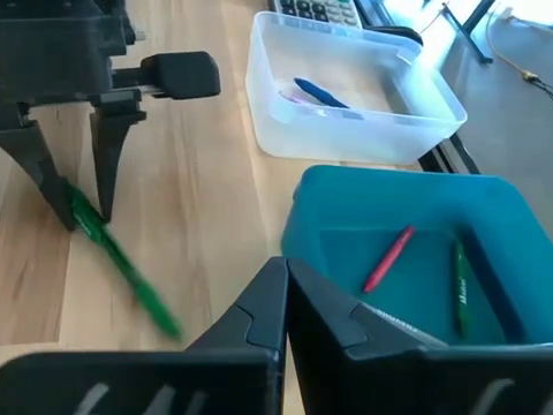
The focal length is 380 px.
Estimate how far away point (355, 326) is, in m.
0.066
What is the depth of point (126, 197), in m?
0.271
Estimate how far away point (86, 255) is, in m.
0.240
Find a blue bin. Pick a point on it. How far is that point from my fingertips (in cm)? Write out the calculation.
Where the fingertips would meet: at (289, 272), depth ~ 10.9 cm
Blue bin: at (355, 203), depth ~ 28.3 cm
Ahead = object depth - fingertip depth = 28.3 - 10.9 = 17.4 cm
Right of the fingertips ~ 6.7 cm
Down from the fingertips ~ -2.3 cm
Straight-line distance = sqrt(ahead**2 + right**2 + down**2) = sqrt(17.4**2 + 6.7**2 + (-2.3)**2) = 18.8 cm
